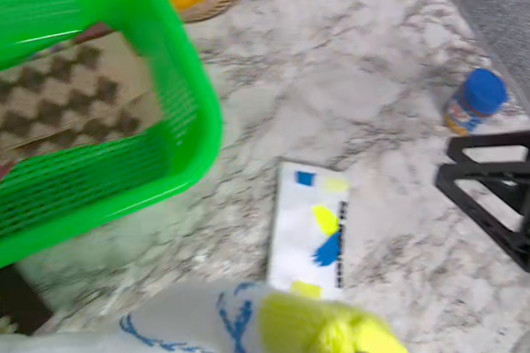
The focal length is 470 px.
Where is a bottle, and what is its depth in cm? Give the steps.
Location: (479, 97)
Edge pixels: (453, 130), (497, 75)
Span in pixels = √((497 − 453)² + (130 − 75)²) = 70 px
Real span ≈ 9.1 cm
Distance = focal length × real span / span in pixels = 470 × 9.1 / 70 = 61.1 cm
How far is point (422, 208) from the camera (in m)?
0.581
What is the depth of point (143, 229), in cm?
45.0
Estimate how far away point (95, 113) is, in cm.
45.9
